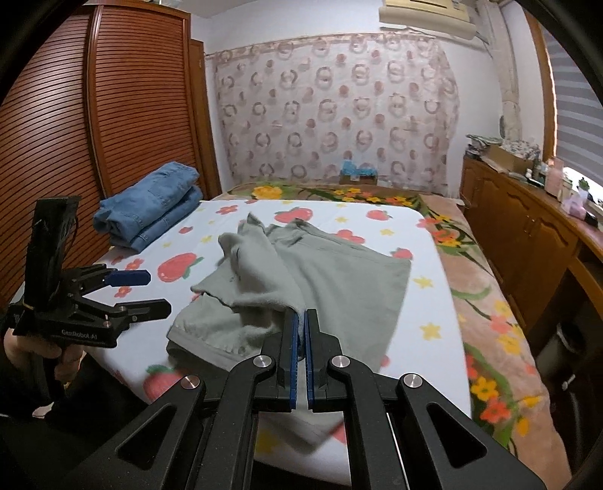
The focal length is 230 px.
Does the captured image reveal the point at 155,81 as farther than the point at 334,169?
No

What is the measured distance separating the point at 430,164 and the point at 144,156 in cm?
214.7

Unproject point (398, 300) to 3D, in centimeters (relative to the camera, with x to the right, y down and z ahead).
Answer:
(12.0, 5.0, 26.2)

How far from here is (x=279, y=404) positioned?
0.066 meters

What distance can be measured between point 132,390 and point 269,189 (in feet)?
4.814

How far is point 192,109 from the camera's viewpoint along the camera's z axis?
1154mm

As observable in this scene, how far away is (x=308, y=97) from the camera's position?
1.771 m

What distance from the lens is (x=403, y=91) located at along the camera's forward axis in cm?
150.3

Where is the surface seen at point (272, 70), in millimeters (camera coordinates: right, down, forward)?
(-242, -1750, 1665)

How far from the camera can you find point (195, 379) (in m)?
0.068

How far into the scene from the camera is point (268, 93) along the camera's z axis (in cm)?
180.8

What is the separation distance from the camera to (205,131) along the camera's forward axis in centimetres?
142.3

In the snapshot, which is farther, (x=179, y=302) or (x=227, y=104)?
(x=227, y=104)

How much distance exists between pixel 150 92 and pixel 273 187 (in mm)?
1025

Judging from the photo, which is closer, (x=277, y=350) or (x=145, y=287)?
(x=277, y=350)

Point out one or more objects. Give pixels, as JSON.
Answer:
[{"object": "brown slatted wooden wardrobe", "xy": [113, 113]}]

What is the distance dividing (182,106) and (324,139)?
1299 millimetres

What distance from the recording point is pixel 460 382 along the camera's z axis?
16.2cm
